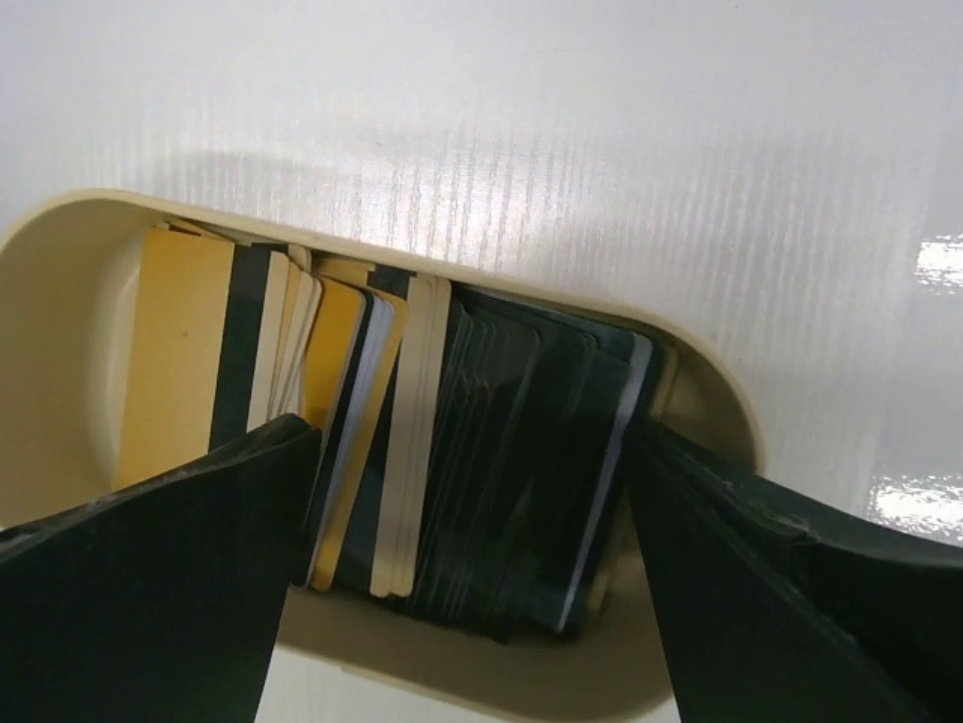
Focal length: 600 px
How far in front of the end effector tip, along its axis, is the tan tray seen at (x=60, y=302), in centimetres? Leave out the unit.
2.9
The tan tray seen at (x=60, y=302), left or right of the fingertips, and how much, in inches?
left 4.3
